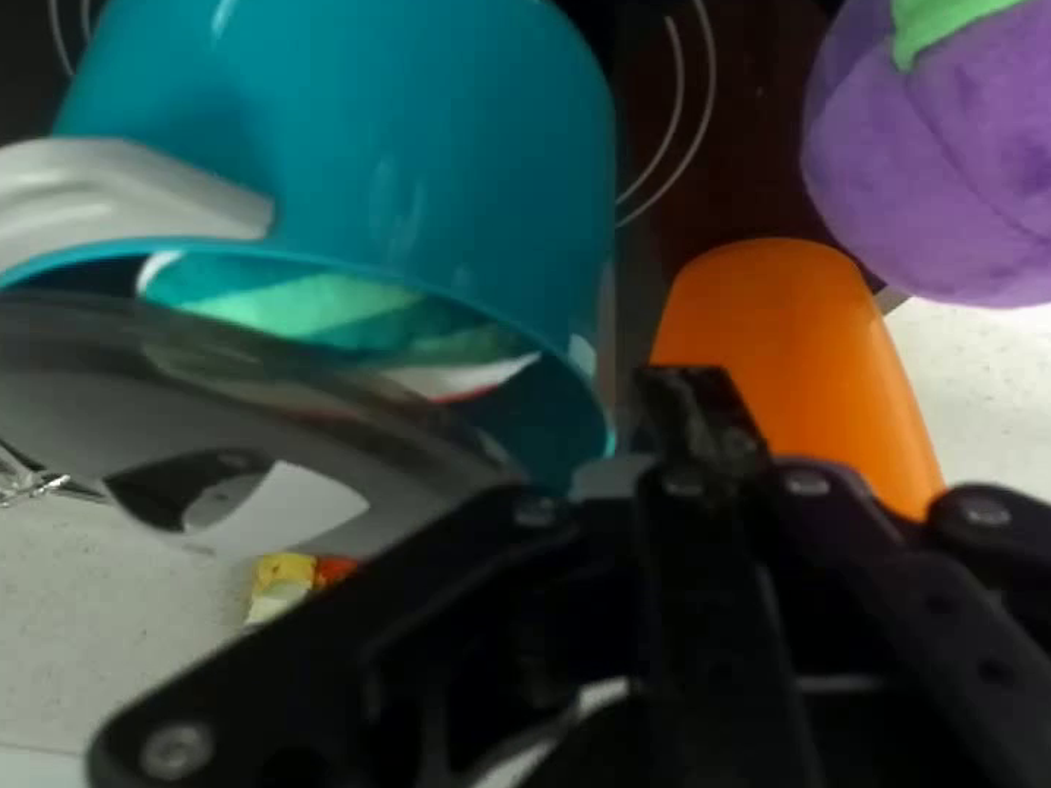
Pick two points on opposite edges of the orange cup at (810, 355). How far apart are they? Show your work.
Actual size ≈ 7.2 cm
Edges: (686, 263), (932, 445)
Apparent size = √((932 - 686)² + (445 - 263)²) = 306 px
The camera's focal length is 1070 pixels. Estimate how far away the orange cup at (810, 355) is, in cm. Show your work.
Depth = focal length · actual size / apparent size = 1070 · 7.2 / 306 = 25.2 cm
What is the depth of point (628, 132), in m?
0.24
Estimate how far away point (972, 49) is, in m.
0.15
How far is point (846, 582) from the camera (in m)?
0.10
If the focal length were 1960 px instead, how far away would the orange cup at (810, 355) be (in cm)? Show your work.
Depth = focal length · actual size / apparent size = 1960 · 7.2 / 306 = 46.1 cm
